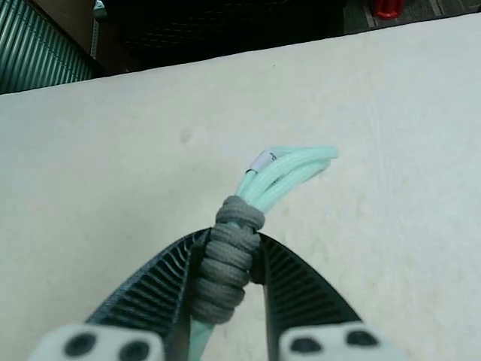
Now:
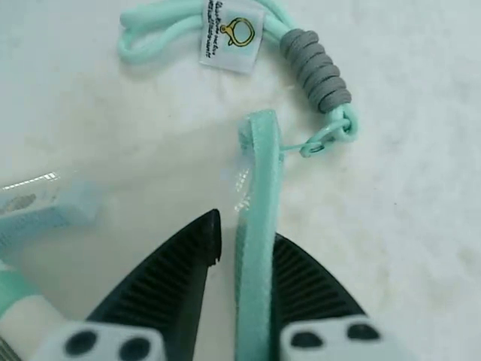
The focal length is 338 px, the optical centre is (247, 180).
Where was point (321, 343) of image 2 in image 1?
on the gripper
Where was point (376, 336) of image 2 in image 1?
on the gripper
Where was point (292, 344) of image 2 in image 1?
on the gripper
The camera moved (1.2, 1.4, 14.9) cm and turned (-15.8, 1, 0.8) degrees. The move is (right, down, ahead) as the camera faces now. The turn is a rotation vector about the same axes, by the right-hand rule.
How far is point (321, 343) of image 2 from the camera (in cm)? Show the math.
Same point in image 1: it moves with the camera, so can't triangulate
Depth: about 7.6 cm
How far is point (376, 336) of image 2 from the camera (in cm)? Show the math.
Same point in image 1: it moves with the camera, so can't triangulate
Depth: about 7.7 cm
